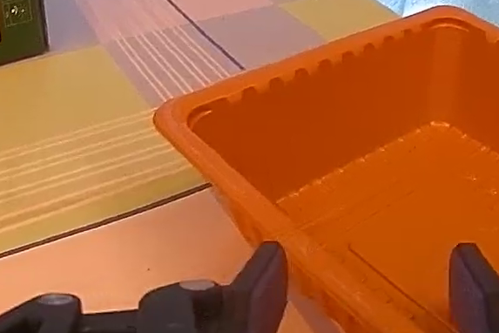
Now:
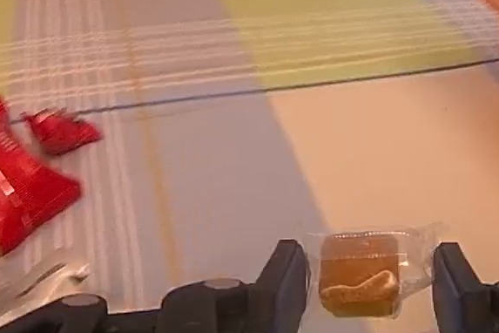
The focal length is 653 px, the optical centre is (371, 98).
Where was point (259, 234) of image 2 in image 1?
out of view
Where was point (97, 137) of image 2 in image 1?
out of view
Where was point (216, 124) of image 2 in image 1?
out of view
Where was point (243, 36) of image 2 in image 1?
out of view
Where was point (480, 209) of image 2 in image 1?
out of view
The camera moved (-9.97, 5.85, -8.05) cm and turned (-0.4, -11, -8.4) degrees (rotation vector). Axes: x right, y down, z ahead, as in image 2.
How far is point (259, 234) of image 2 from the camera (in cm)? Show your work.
Match in image 1: out of view, so can't triangulate
Depth ~ 28.0 cm
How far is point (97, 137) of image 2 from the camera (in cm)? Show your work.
Match in image 1: out of view, so can't triangulate
Depth ~ 31.1 cm
